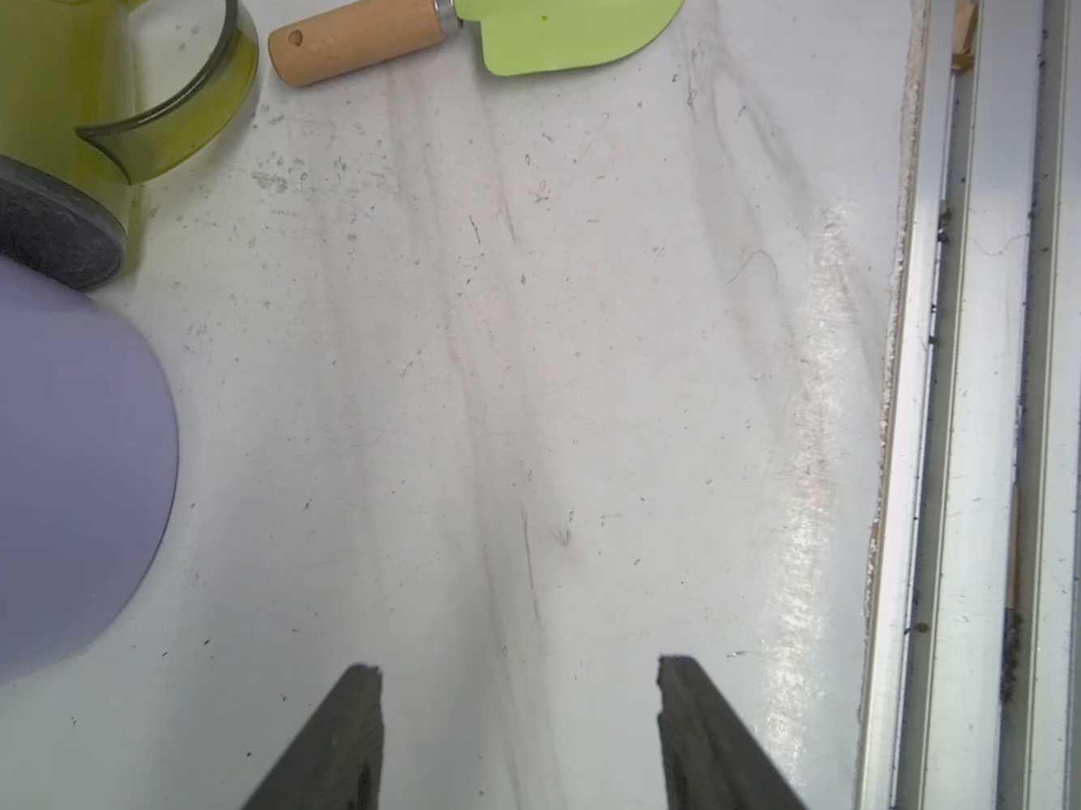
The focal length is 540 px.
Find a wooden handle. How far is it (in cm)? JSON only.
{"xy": [384, 25], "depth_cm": 23.2}
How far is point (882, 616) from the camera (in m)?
0.19
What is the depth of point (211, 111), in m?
0.22
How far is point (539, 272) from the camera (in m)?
0.23
